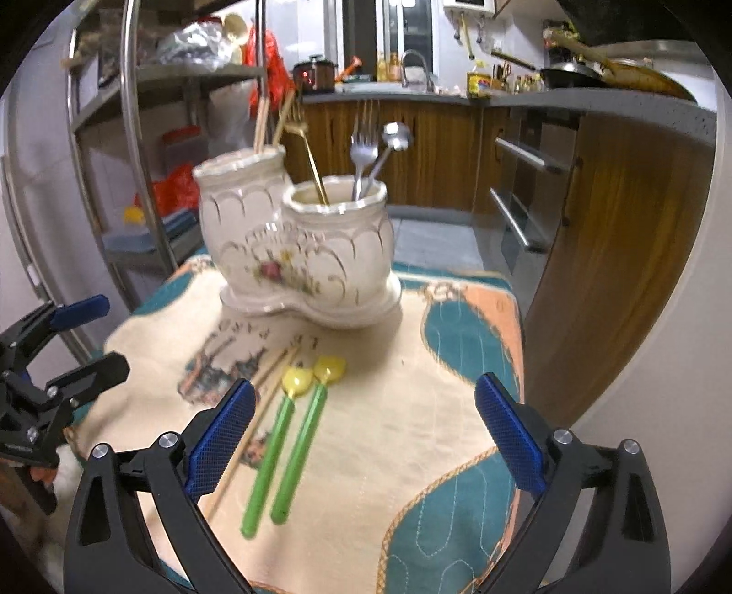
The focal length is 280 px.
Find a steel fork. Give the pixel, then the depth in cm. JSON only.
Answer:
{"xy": [364, 156], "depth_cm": 21.1}

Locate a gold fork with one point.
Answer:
(311, 156)

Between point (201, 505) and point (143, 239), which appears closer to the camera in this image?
point (201, 505)

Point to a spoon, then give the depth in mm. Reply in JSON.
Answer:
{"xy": [396, 137], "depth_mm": 209}

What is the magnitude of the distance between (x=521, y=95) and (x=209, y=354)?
0.953m

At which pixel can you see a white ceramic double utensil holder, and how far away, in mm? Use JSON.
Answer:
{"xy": [302, 256], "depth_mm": 202}

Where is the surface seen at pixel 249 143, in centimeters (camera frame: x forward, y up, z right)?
(123.1, 84.3, -62.3)

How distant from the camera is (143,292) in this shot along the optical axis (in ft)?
2.528

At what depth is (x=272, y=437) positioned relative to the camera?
0.564 ft

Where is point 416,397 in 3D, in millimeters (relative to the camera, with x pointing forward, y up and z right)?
(199, -71, 37)

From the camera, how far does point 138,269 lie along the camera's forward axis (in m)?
0.732

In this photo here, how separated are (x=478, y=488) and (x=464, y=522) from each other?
2.4cm

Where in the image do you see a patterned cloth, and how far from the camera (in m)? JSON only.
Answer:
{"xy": [412, 434], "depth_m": 0.175}

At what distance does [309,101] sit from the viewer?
1.295 m

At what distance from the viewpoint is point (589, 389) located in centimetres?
33.6

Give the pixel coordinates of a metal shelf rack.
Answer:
(136,141)

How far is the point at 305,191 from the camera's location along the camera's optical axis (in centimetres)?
22.3

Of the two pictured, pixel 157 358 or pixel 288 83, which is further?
pixel 288 83

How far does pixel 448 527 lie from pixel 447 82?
220.5 cm

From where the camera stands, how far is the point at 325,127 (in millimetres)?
1395

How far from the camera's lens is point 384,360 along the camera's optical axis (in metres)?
0.229

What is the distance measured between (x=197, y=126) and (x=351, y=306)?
3.279ft

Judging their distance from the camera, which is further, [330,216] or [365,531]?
[330,216]
